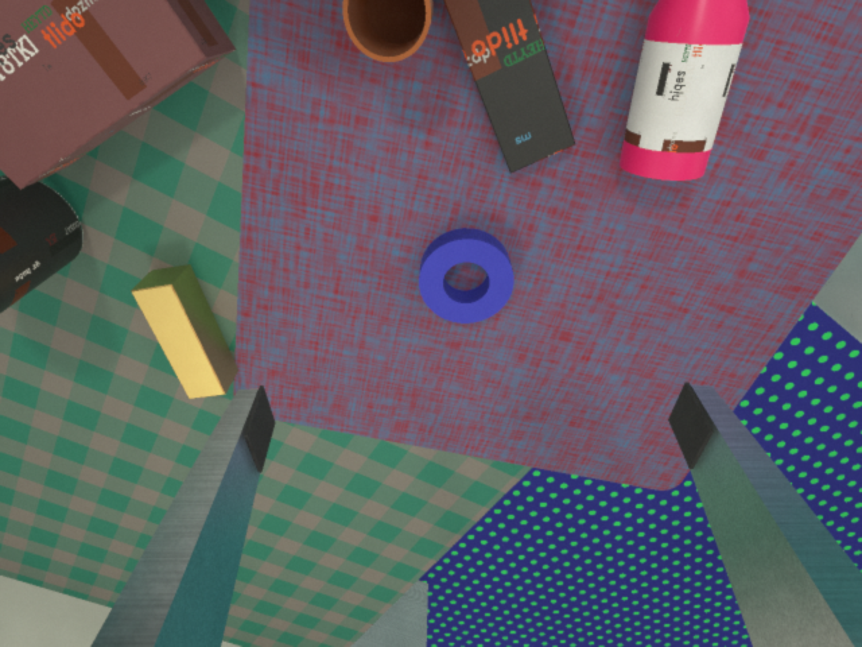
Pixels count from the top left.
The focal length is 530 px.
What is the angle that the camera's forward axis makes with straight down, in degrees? 32°.
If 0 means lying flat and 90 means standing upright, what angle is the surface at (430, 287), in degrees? 0°.
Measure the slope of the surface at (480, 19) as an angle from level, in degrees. 0°.
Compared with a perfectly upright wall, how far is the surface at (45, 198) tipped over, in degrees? 0°.
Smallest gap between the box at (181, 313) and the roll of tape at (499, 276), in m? 0.161 m.
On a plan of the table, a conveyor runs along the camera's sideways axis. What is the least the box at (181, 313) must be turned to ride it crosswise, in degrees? 12°.
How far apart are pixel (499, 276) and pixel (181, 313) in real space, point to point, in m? 0.220 m.
